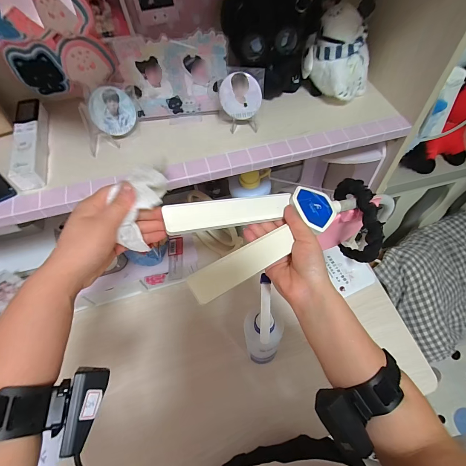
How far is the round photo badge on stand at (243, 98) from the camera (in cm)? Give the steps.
Edges: (233, 72), (233, 133)
Real size ~ 8.5 cm
Size in the image = 133 - 72 = 61 px
Focal length ~ 280 px
Depth = focal length * real size / size in the image = 280 * 8.5 / 61 = 39.0 cm
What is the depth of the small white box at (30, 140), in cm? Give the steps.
Edges: (35, 99), (25, 192)
Real size ~ 12.4 cm
Size in the image = sqrt((35 - 25)**2 + (192 - 99)**2) = 94 px
Depth = focal length * real size / size in the image = 280 * 12.4 / 94 = 36.9 cm
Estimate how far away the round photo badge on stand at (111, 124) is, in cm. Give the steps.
Edges: (100, 86), (119, 148)
Real size ~ 8.5 cm
Size in the image = sqrt((119 - 100)**2 + (148 - 86)**2) = 65 px
Depth = focal length * real size / size in the image = 280 * 8.5 / 65 = 36.6 cm
